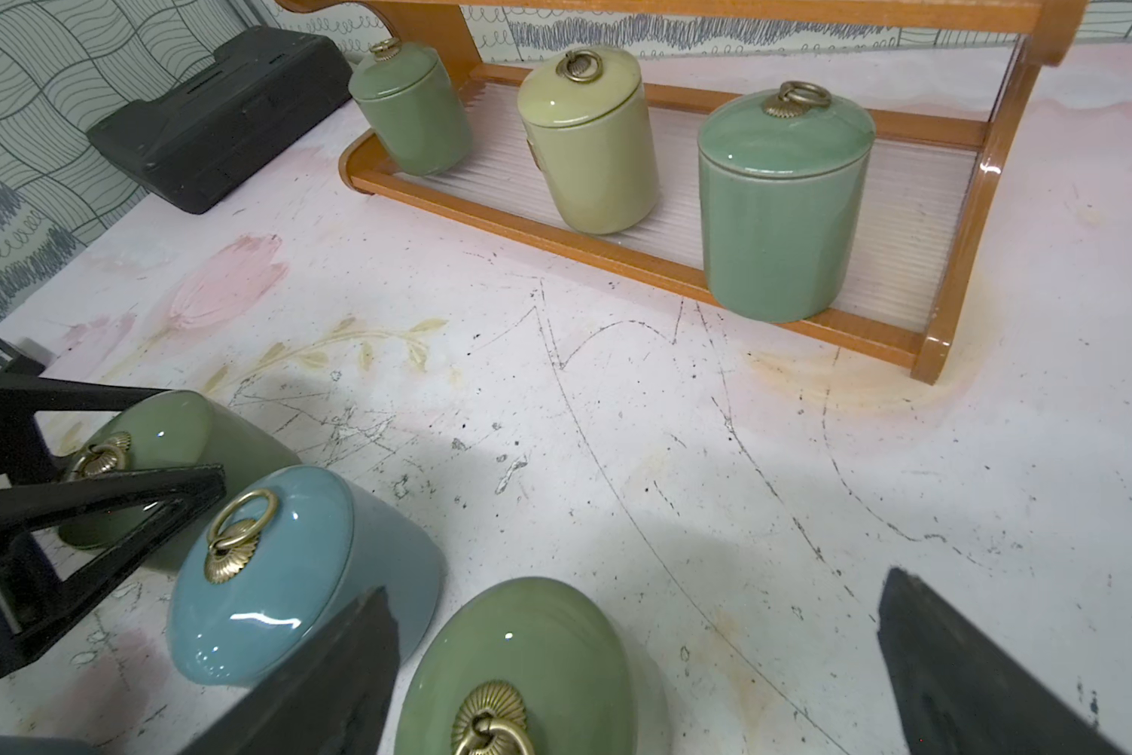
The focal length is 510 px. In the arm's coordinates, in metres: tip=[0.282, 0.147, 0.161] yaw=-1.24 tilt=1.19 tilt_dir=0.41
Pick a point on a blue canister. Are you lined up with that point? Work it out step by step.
Blue canister: at (307, 540)
Where the gripper would land, going straight down: (706, 708)
Error right in the picture ≈ -0.139 m
Error up in the picture ≈ 0.042 m
Picture right, in the arm's axes = (cos(yaw), sin(yaw)) = (cos(-1.24), sin(-1.24)) = (0.325, -0.946)
Picture up, in the arm's axes = (-sin(yaw), cos(yaw)) = (0.946, 0.325)
Move = error right * picture right + error up * picture up = -0.139 * (0.325, -0.946) + 0.042 * (0.946, 0.325) = (-0.005, 0.145) m
Goal = tip + move = (0.282, 0.147) + (-0.005, 0.145) = (0.277, 0.292) m
Distance to move = sqrt((-0.005)^2 + 0.145^2) = 0.145 m
Lined up (within 0.02 m)? 0.145 >= 0.02, so no
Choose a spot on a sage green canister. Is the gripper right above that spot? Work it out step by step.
Sage green canister: at (177, 430)
Where the gripper would land, going straight down: (706, 708)
Error right in the picture ≈ -0.239 m
Error up in the picture ≈ 0.097 m
Picture right, in the arm's axes = (cos(yaw), sin(yaw)) = (cos(-1.24), sin(-1.24)) = (0.325, -0.946)
Picture up, in the arm's axes = (-sin(yaw), cos(yaw)) = (0.946, 0.325)
Move = error right * picture right + error up * picture up = -0.239 * (0.325, -0.946) + 0.097 * (0.946, 0.325) = (0.014, 0.258) m
Goal = tip + move = (0.282, 0.147) + (0.014, 0.258) = (0.296, 0.405) m
Distance to move = sqrt(0.014^2 + 0.258^2) = 0.258 m
Lined up (within 0.02 m)? 0.258 >= 0.02, so no
